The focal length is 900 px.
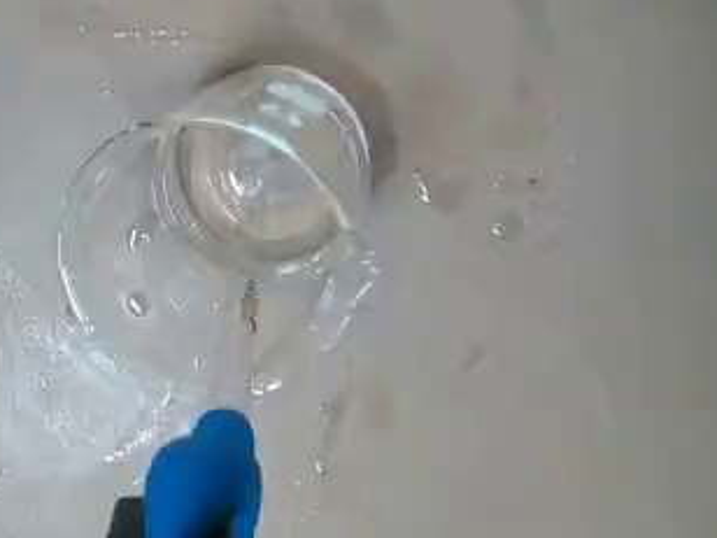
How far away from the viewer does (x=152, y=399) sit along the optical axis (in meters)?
0.423

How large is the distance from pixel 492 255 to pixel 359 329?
0.216ft

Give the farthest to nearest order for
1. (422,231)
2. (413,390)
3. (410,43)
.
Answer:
(413,390)
(422,231)
(410,43)

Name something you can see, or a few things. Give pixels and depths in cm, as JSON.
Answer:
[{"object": "bright blue bulb", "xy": [199, 499], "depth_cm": 13.7}]

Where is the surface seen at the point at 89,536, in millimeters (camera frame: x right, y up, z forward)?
(-138, -137, 453)

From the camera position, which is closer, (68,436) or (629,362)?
(629,362)

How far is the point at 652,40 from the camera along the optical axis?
1.159 ft

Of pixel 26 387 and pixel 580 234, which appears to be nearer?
pixel 580 234

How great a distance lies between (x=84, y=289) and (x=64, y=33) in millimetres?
117

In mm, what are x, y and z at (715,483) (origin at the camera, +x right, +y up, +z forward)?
(151, -91, 416)

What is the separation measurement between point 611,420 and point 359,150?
0.160 m

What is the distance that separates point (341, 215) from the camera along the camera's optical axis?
1.239ft

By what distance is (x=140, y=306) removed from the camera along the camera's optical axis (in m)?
0.406

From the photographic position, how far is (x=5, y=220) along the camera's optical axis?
1.300ft

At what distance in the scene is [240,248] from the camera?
39.2cm

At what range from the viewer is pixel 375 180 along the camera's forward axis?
37.9 centimetres

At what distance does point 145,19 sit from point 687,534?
32.6 centimetres

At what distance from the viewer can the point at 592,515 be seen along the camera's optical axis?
1.399 feet
